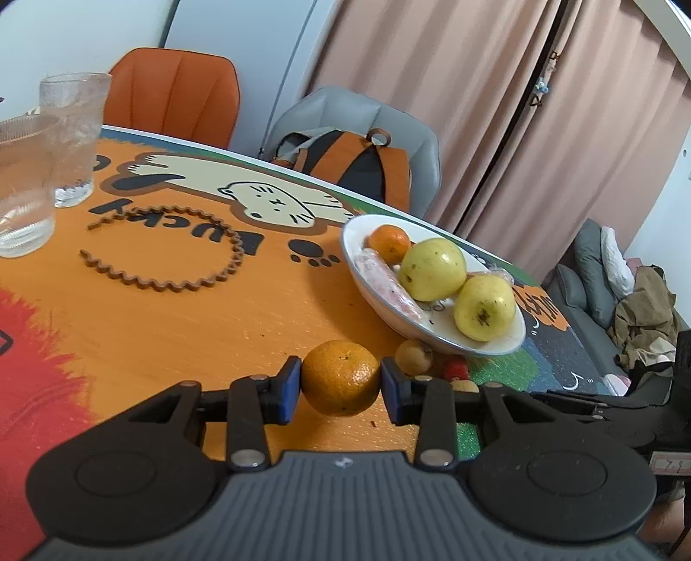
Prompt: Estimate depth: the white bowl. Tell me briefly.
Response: The depth at the white bowl is 27.8 cm.

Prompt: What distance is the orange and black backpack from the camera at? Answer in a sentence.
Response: The orange and black backpack lies at roughly 74.0 cm from the camera.

